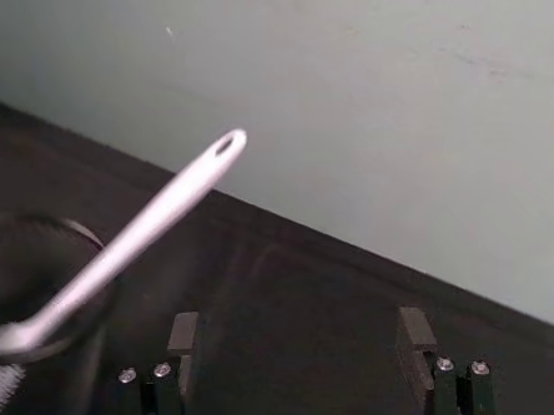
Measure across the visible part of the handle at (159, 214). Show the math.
Actual span ≈ 13.7 cm
Edge pixels: (31, 336), (245, 133)
Span in pixels = √((245 − 31)² + (336 − 133)²) = 295 px
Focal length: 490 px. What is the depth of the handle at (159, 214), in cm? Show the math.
Depth = focal length × actual span / span in pixels = 490 × 13.7 / 295 = 22.8 cm
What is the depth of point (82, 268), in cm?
25.0
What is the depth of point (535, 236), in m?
0.730
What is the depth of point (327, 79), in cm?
72.3
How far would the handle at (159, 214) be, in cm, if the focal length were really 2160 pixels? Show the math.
Depth = focal length × actual span / span in pixels = 2160 × 13.7 / 295 = 100.3 cm
